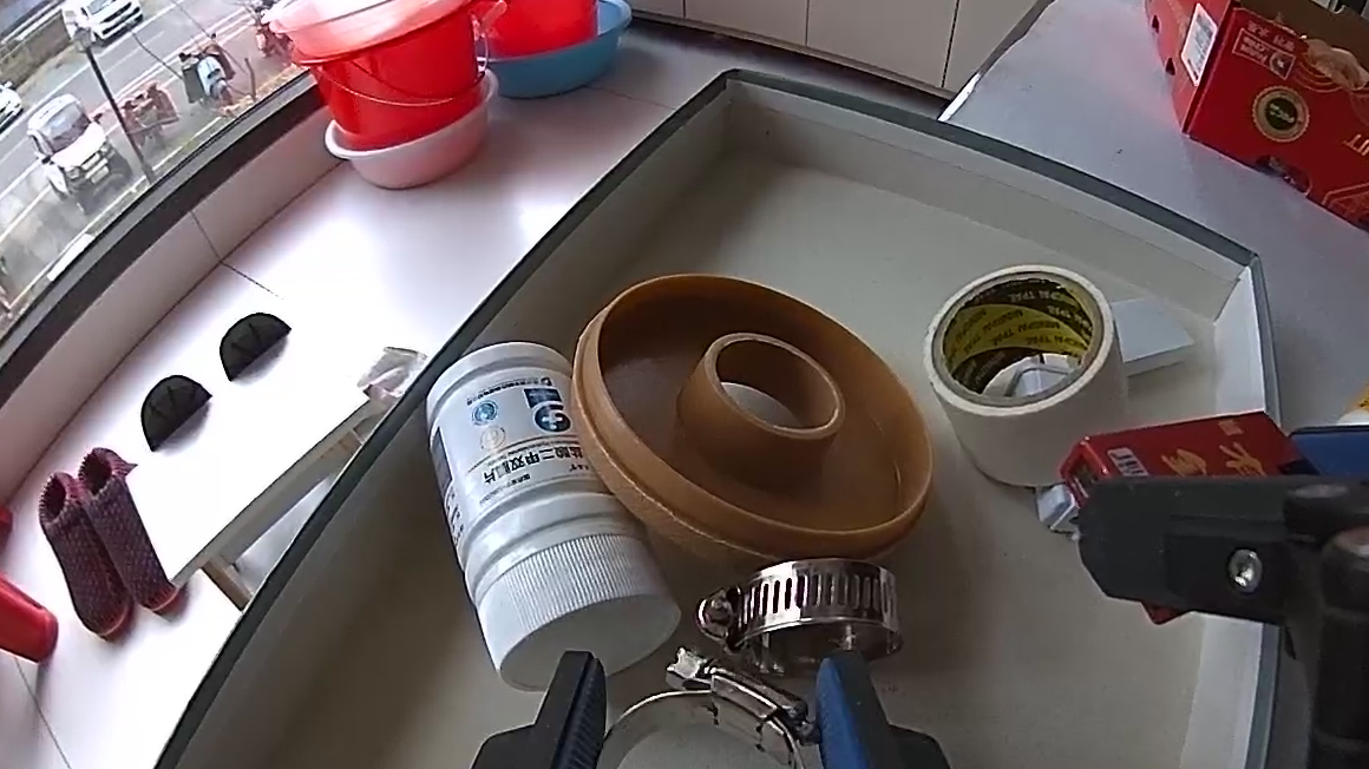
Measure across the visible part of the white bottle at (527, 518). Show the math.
Physical size ≈ 3.2 cm
Opposite edges: (456, 551), (602, 486)
Size in pixels = sqrt((602 - 456)^2 + (551 - 486)^2) = 160 px
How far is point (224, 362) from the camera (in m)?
0.661
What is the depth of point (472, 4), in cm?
97.5
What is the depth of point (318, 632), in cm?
14.8
